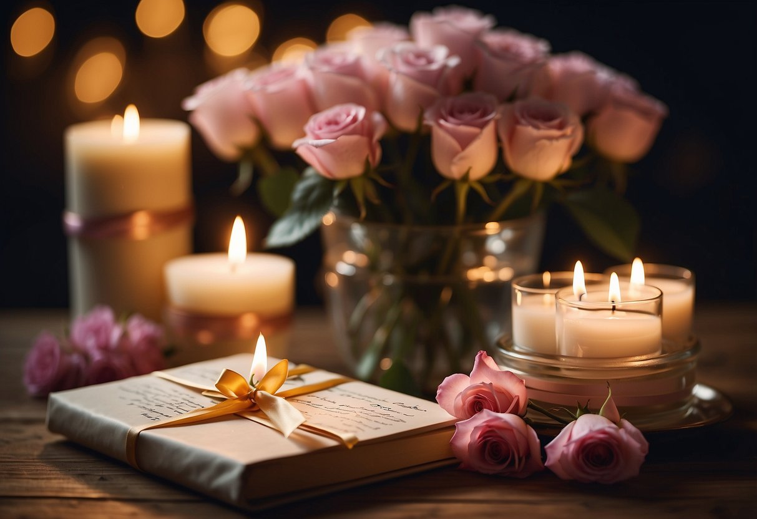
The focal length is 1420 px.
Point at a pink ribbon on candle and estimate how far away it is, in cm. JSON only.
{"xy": [126, 224], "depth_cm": 98.4}
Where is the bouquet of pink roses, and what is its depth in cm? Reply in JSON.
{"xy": [434, 128], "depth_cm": 83.0}
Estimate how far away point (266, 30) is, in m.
1.174
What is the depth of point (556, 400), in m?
0.780
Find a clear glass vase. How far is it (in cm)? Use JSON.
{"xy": [422, 294], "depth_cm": 90.6}
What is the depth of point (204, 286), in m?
0.945
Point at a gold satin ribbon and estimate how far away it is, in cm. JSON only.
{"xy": [251, 402], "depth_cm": 77.3}
